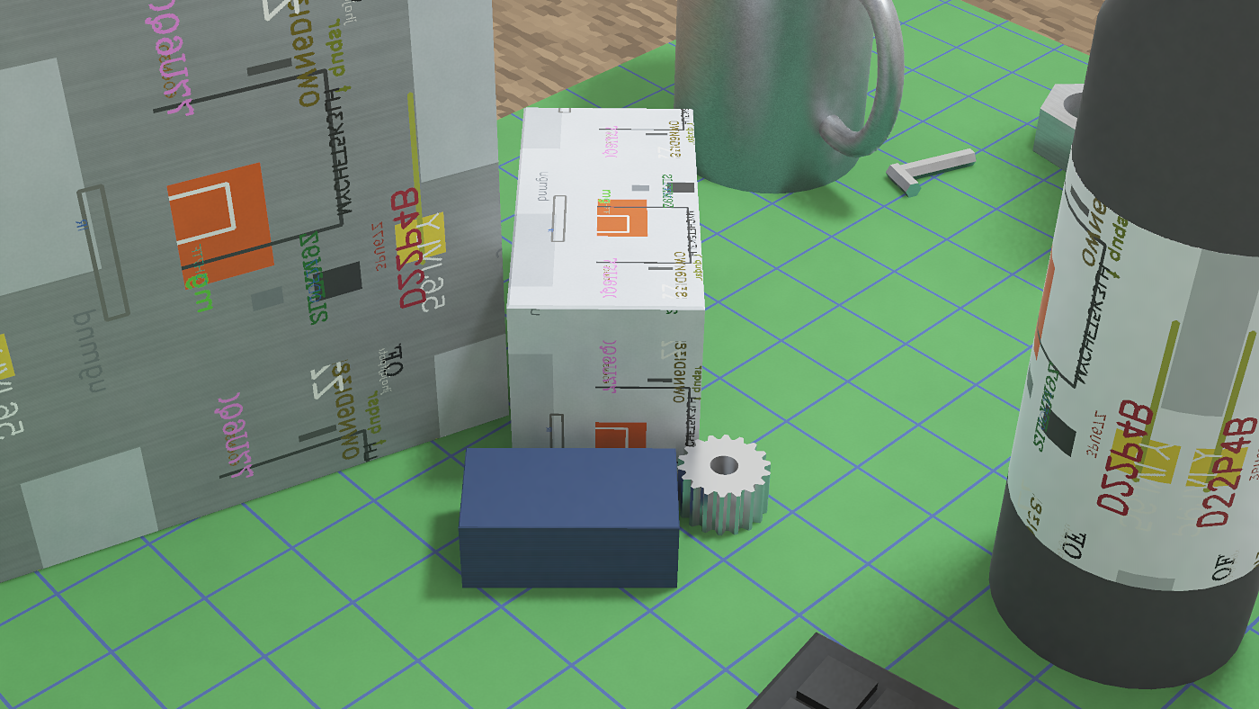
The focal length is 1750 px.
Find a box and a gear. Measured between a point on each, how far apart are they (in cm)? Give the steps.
Box: at (606, 281), depth: about 53.6 cm
Gear: at (723, 484), depth: about 53.9 cm
Gap in the image plane: about 7.2 cm
Depth gap = 53.9 - 53.6 = 0.3 cm
Straight-line distance = sqrt(gap in the image plane^2 + depth gap^2) = sqrt(7.2^2 + 0.3^2) = 7.2 cm
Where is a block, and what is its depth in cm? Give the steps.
Location: (569, 518)
Edges: (459, 518), (678, 518)
Size in the image = 678 - 459 = 219 px
True size: about 6.4 cm
Distance from the camera = focal length * true size / size in the image = 1750 * 6.4 / 219 = 51.1 cm
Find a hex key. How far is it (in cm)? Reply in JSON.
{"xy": [927, 168], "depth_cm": 70.5}
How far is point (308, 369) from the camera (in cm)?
53.5
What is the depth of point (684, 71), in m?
0.690
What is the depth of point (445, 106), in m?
0.505
